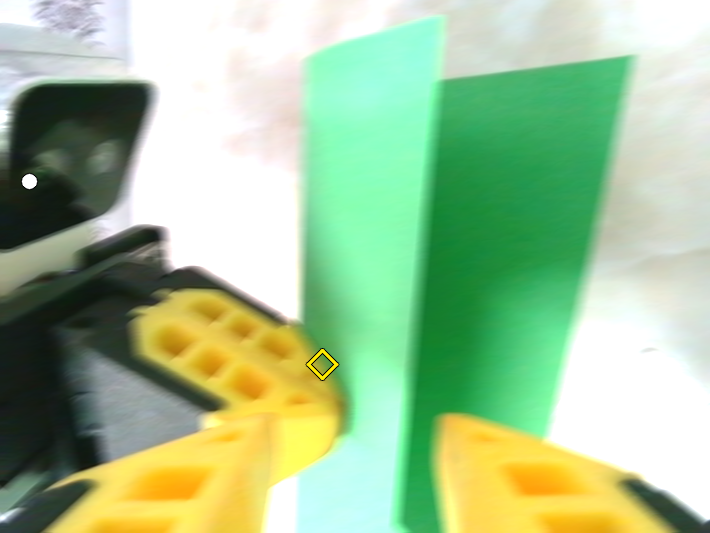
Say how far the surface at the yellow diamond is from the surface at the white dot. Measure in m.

The Euclidean distance from the surface at the yellow diamond to the surface at the white dot measures 0.090 metres.

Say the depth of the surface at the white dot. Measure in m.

From where the picture was taken, the surface at the white dot is about 0.100 metres away.

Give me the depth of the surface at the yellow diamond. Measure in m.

The camera sees the surface at the yellow diamond at a depth of 0.137 metres.

